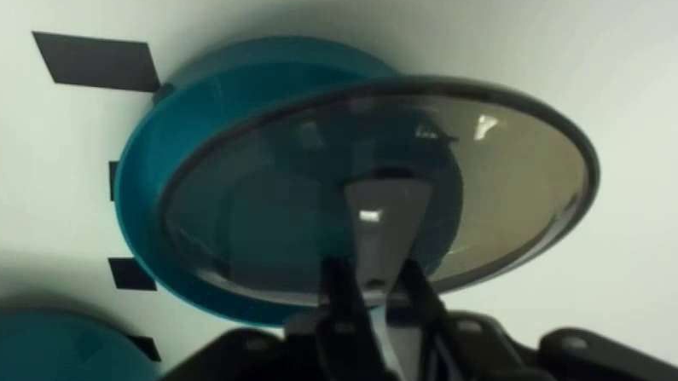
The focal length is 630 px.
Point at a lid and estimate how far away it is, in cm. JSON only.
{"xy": [447, 152], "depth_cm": 14.3}
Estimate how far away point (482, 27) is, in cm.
19.0
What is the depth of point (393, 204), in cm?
15.0
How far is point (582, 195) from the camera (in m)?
0.156
